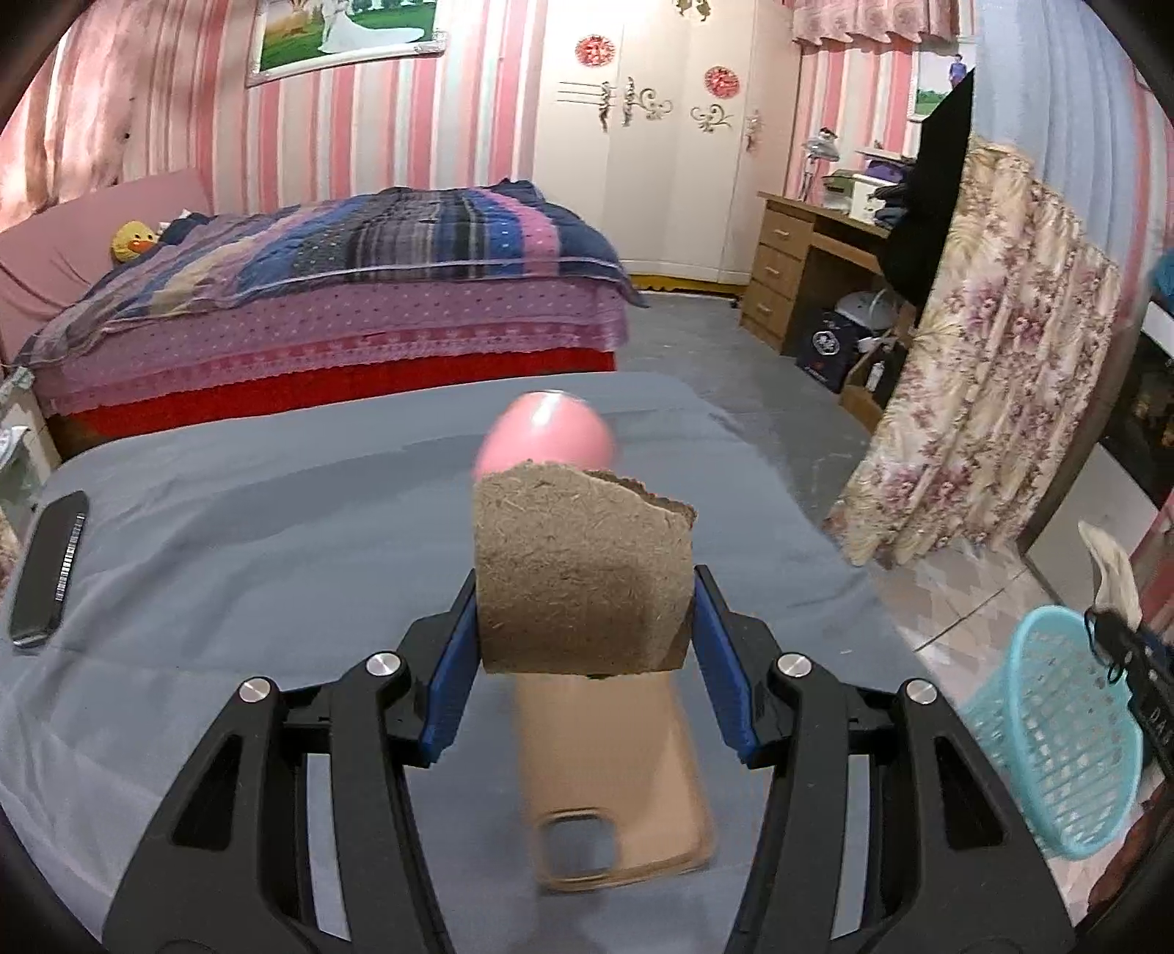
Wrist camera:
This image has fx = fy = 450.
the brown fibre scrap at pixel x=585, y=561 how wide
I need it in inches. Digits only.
2.1
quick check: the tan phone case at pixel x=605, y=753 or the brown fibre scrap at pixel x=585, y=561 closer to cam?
brown fibre scrap
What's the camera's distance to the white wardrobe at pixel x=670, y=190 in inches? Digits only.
86.6
